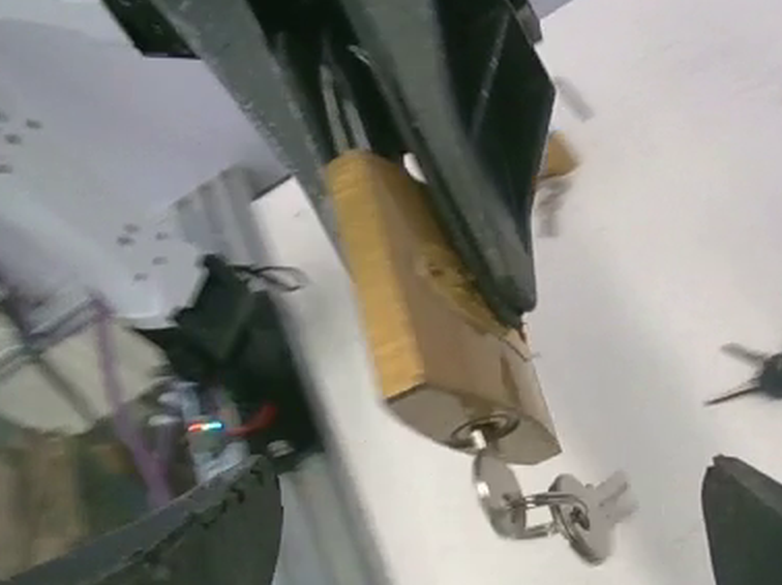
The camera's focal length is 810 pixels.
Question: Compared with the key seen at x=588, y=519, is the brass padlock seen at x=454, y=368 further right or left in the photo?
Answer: left

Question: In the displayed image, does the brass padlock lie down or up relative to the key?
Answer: up

